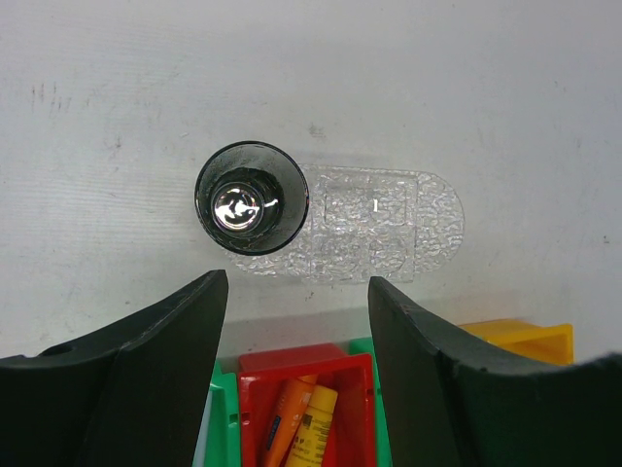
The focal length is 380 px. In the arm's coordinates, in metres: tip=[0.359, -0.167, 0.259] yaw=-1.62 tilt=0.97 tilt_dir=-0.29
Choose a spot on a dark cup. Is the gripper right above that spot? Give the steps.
Dark cup: pixel (251, 192)
Going straight down, the gripper lands at: (227, 264)
Offset right in the image ≈ 0.016 m
Offset up in the image ≈ 0.067 m
Image right, in the arm's axes = (cos(yaw), sin(yaw)) = (cos(-1.62), sin(-1.62)) = (-0.049, -0.999)
Image up, in the arm's axes = (-sin(yaw), cos(yaw)) = (0.999, -0.049)
Move = offset right × image right + offset up × image up = 0.016 × (-0.049, -0.999) + 0.067 × (0.999, -0.049) = (0.066, -0.019) m
Target = tip + move = (0.359, -0.167) + (0.066, -0.019) = (0.425, -0.186) m
Distance to move = √(0.066² + (-0.019)²) = 0.069 m
Lined up (within 0.02 m)? 0.069 ≥ 0.02, so no
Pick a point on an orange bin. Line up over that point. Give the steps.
Orange bin: pixel (549, 344)
Going straight down, the gripper lands at: (227, 264)
Offset right in the image ≈ 0.351 m
Offset up in the image ≈ -0.089 m
Image right, in the arm's axes = (cos(yaw), sin(yaw)) = (cos(-1.62), sin(-1.62)) = (-0.049, -0.999)
Image up, in the arm's axes = (-sin(yaw), cos(yaw)) = (0.999, -0.049)
Move = offset right × image right + offset up × image up = 0.351 × (-0.049, -0.999) + (-0.089) × (0.999, -0.049) = (-0.106, -0.346) m
Target = tip + move = (0.359, -0.167) + (-0.106, -0.346) = (0.253, -0.513) m
Distance to move = √((-0.106)² + (-0.346)²) = 0.362 m
Lined up to begin with (within 0.02 m)? 0.362 ≥ 0.02, so no
